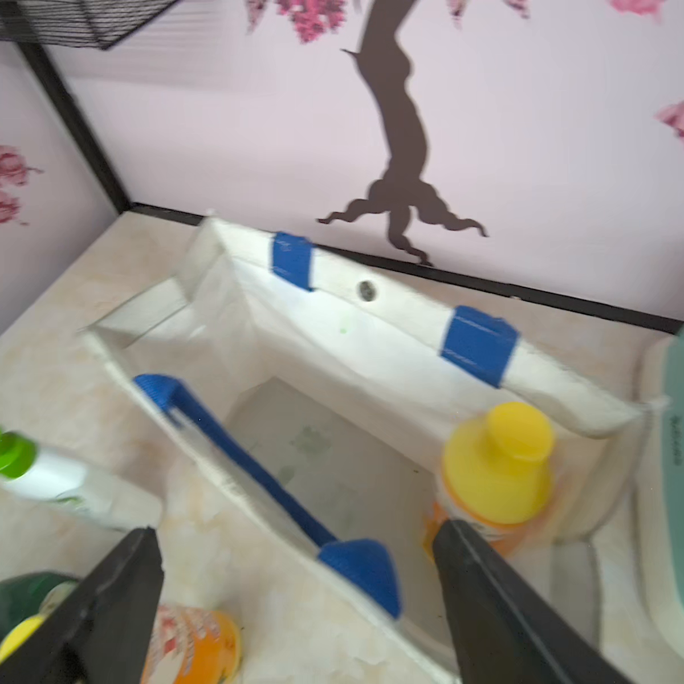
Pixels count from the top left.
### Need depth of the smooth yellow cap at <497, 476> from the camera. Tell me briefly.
Depth: 7.7 inches.

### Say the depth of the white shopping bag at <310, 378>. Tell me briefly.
Roughly 16.9 inches from the viewpoint.

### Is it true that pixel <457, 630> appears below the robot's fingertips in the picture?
Yes.

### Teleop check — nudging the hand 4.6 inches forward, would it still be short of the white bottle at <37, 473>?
yes

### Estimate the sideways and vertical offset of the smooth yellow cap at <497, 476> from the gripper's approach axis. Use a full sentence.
The gripper should go 3.9 inches to the right and 2.4 inches down.

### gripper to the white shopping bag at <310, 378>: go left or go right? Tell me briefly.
I'd say right.

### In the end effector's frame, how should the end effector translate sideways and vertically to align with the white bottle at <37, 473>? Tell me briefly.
It's 8.1 inches to the left and 5.5 inches down.

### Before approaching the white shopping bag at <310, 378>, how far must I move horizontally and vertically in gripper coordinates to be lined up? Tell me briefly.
Shift 0.4 inches to the right and 5.9 inches down.

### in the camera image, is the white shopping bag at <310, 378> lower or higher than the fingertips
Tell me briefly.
In the camera image, the white shopping bag at <310, 378> appears higher than the fingertips.

